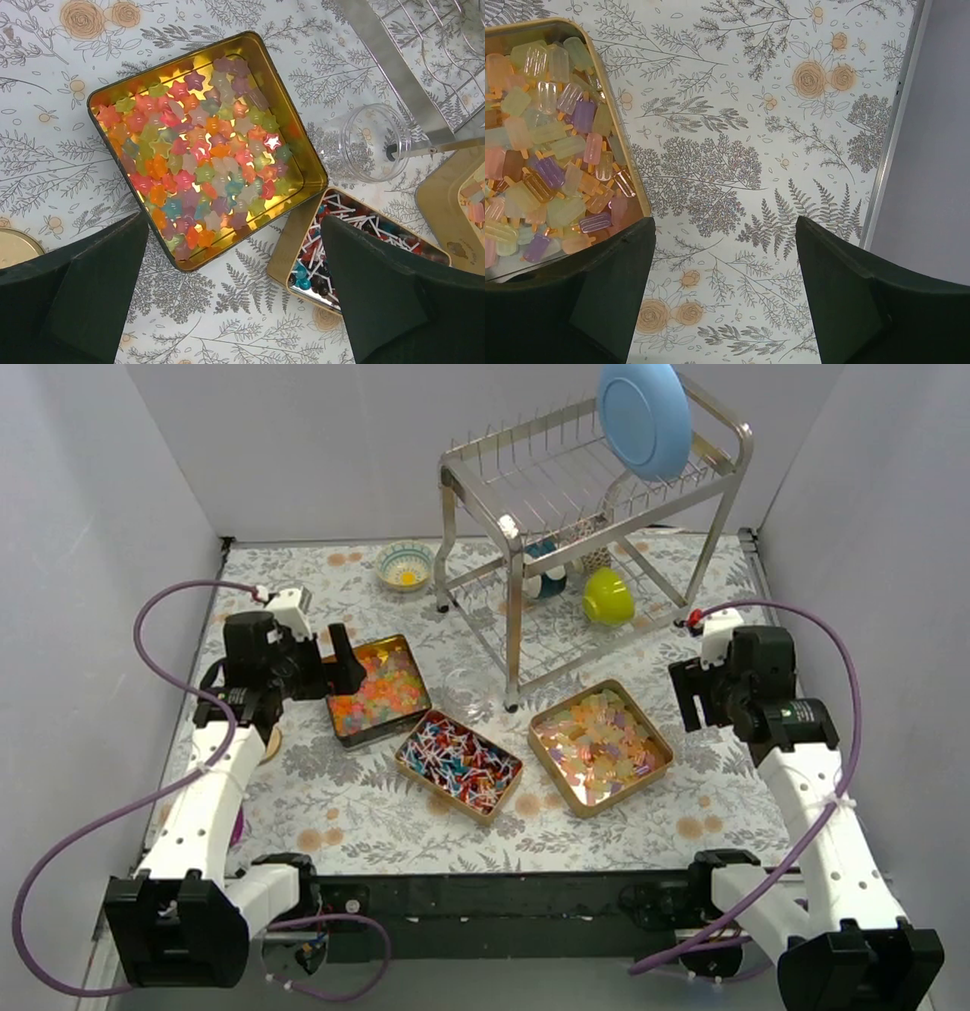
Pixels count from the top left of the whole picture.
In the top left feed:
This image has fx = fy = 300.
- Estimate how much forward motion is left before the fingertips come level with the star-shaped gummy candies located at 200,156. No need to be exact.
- That'd be 13 cm.
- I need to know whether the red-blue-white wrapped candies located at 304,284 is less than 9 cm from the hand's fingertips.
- no
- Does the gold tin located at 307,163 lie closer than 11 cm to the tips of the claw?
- no
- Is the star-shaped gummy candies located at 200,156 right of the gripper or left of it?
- Left.
